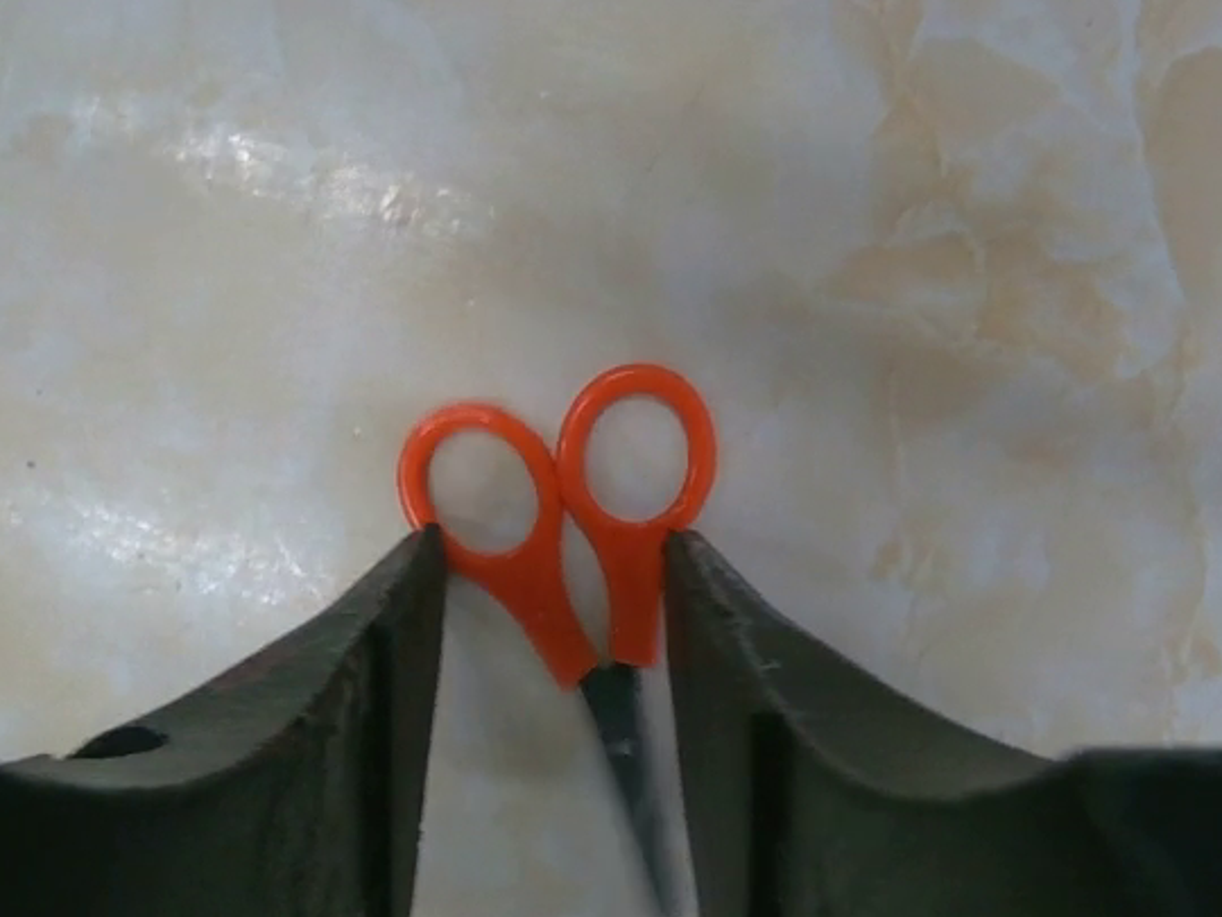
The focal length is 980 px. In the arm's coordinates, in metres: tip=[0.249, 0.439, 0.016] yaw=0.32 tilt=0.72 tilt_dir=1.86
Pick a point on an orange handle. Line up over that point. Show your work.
Orange handle: at (630, 540)
Going straight down, the gripper lands at: (553, 551)
Offset right in the picture ≈ 0.012 m
Offset up in the picture ≈ 0.002 m
Picture right, in the arm's axes = (cos(yaw), sin(yaw)) = (cos(0.32), sin(0.32)) = (0.949, 0.315)
Picture up, in the arm's axes = (-sin(yaw), cos(yaw)) = (-0.315, 0.949)
Move = offset right × picture right + offset up × picture up = 0.012 × (0.949, 0.315) + 0.002 × (-0.315, 0.949) = (0.011, 0.006) m
New position = tip + move = (0.249, 0.439) + (0.011, 0.006) = (0.260, 0.445) m
Distance to move = √(0.011² + 0.006²) = 0.013 m
Lined up already (within 0.02 m)? 0.013 < 0.02, so yes
